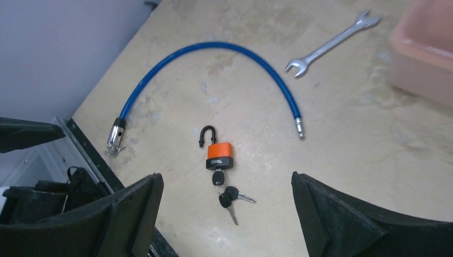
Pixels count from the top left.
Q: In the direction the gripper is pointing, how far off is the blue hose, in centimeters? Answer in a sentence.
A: Projected onto the approach axis, the distance from the fingertips to the blue hose comes to 38.9cm.
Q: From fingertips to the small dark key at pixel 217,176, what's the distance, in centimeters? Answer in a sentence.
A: Right now, the small dark key at pixel 217,176 is 24.2cm from the gripper tips.
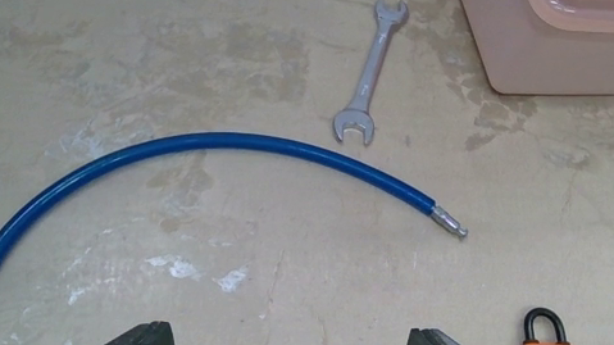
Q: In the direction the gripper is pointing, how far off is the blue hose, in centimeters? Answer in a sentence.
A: Projected onto the approach axis, the distance from the fingertips to the blue hose comes to 24.4cm.
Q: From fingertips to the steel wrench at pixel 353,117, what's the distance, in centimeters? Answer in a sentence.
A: Right now, the steel wrench is 34.4cm from the gripper tips.
